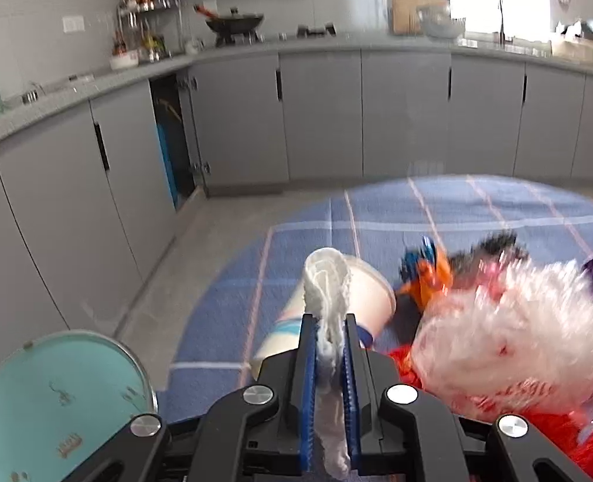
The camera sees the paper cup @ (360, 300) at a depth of 22.4 centimetres.
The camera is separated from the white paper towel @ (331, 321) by 11.6 centimetres.
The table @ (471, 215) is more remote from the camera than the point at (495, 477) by 34.5 centimetres.
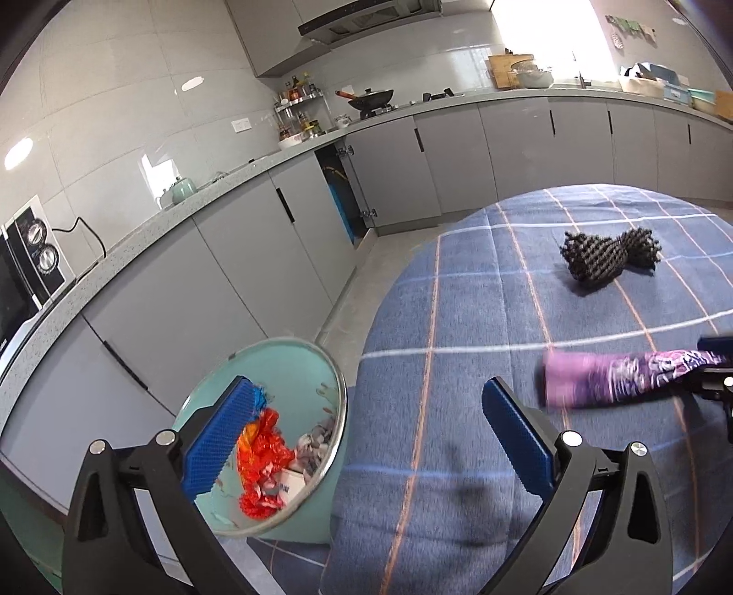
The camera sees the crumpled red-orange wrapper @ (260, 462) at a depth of 27.8 centimetres.
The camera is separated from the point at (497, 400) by 9.6 centimetres.
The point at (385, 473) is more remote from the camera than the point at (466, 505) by 2.9 centimetres.
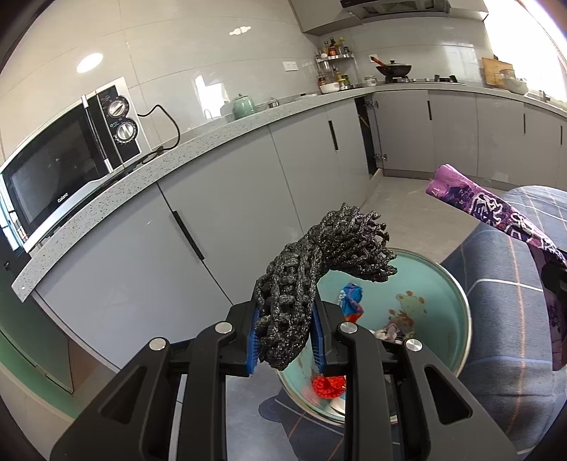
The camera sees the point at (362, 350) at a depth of 6.2 centimetres.
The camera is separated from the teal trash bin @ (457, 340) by 15.4 centimetres.
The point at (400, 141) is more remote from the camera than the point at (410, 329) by 117.0 centimetres.
